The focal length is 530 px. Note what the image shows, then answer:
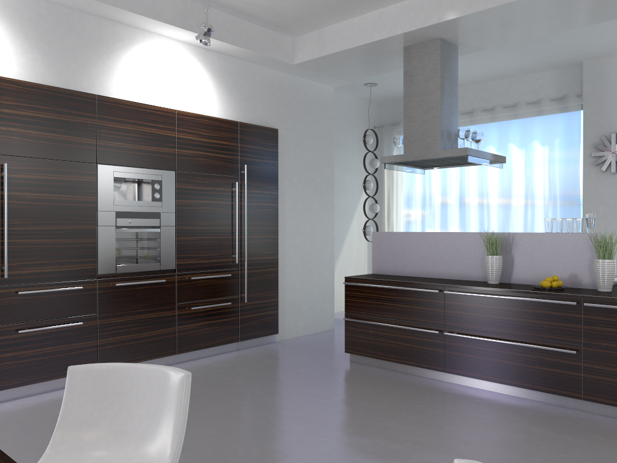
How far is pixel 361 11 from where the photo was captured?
5.34 metres

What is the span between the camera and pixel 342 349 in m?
5.88

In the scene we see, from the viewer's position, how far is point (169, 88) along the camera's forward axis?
523 centimetres

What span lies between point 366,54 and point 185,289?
3114mm

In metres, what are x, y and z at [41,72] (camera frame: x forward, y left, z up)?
(4.34, 2.17, 1.30)

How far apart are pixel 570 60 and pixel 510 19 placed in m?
2.68

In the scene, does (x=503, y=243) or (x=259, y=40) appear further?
(x=259, y=40)

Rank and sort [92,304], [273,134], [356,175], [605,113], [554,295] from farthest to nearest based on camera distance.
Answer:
[356,175] → [605,113] → [273,134] → [92,304] → [554,295]

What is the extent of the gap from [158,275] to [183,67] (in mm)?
2091

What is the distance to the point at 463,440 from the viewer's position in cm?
336

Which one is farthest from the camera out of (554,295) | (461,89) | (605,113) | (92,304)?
(461,89)

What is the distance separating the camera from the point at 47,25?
14.4 feet

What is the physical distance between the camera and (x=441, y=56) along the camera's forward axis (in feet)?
17.2

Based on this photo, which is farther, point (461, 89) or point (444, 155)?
point (461, 89)

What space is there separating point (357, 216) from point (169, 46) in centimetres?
456

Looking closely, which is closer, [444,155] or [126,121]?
[126,121]

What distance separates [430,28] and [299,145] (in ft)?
7.27

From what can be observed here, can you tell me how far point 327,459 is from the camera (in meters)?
3.10

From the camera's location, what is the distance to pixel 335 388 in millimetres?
4466

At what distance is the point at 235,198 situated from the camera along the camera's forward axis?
578 centimetres

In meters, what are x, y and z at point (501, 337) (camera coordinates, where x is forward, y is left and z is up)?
(4.27, -1.54, -0.85)

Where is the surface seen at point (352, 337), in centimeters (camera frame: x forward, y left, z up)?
(528, -44, -105)

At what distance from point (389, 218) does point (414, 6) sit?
4.47 metres
